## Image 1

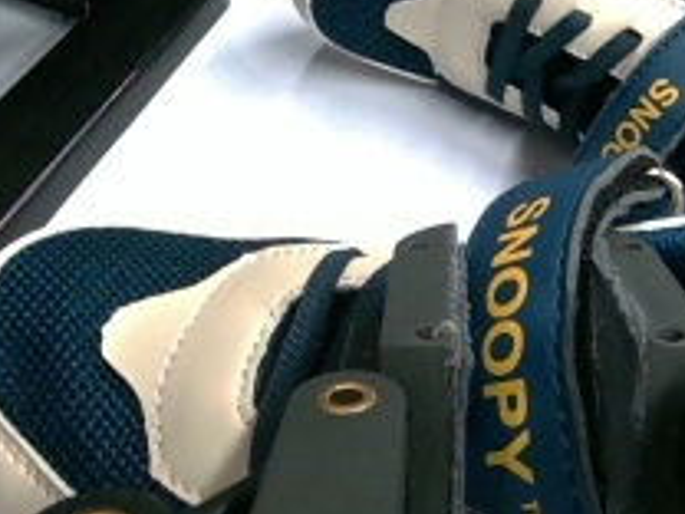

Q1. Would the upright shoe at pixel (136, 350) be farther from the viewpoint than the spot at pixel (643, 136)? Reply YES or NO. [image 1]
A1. NO

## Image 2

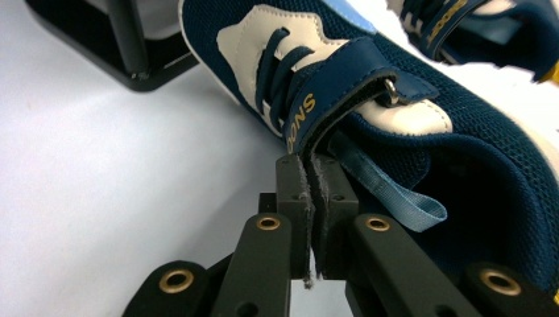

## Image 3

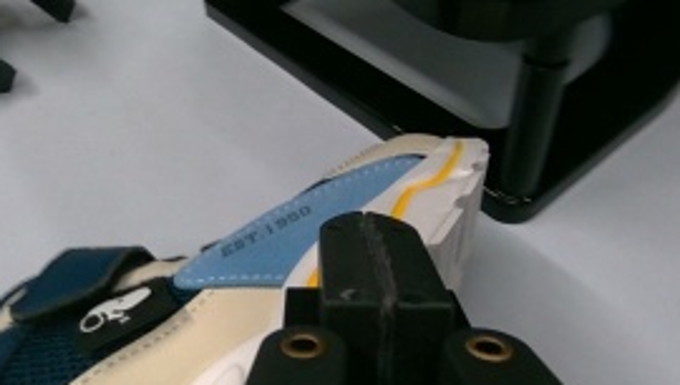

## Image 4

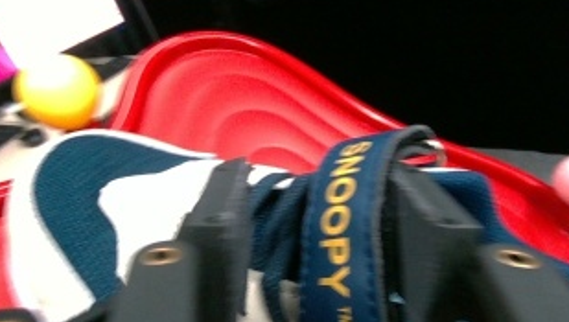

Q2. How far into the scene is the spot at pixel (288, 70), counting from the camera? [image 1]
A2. about 24.7 cm

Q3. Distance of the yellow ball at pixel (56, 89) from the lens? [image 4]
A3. about 15.7 cm

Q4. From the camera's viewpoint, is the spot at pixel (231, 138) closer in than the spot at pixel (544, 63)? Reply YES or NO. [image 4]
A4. YES

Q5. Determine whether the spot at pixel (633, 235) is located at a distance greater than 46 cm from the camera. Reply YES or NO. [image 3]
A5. NO

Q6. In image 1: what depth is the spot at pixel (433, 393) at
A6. about 7.8 cm

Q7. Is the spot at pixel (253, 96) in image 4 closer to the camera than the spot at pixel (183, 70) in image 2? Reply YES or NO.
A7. NO

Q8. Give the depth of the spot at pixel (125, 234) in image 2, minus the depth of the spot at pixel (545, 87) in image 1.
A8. -5.3 cm

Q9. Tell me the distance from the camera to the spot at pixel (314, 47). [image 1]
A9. about 25.3 cm

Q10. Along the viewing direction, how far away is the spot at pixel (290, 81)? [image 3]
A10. about 31.8 cm

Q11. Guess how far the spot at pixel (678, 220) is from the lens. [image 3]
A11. about 23.4 cm

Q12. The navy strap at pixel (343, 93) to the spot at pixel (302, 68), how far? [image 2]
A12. about 4.8 cm

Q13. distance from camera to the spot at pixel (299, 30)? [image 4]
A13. about 148.5 cm

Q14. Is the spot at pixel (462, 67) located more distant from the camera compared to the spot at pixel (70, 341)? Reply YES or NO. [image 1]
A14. YES

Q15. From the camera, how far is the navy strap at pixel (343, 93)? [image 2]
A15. about 8.7 cm

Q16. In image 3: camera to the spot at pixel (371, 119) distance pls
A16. about 28.0 cm

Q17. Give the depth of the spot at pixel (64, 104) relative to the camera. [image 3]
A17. about 32.4 cm

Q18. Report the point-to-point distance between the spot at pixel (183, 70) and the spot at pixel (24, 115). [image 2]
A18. about 10.6 cm

